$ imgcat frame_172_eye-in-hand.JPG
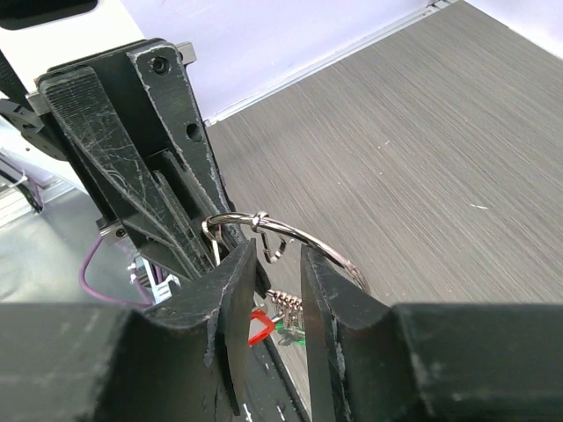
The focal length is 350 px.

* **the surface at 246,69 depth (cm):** 74.9
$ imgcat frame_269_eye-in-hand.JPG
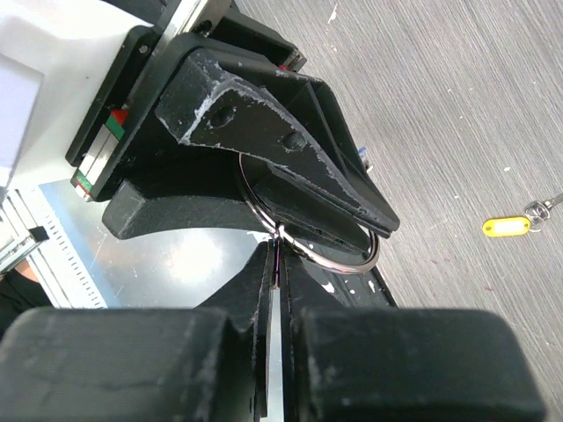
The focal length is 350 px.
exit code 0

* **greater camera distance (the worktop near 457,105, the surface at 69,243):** surface at 69,243
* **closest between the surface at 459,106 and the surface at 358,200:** surface at 358,200
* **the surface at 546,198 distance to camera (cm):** 39.3
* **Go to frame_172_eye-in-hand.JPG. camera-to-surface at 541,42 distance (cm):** 66.5
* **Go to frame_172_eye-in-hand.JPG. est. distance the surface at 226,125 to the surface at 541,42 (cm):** 64.0
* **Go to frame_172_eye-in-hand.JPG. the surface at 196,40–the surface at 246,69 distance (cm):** 13.2
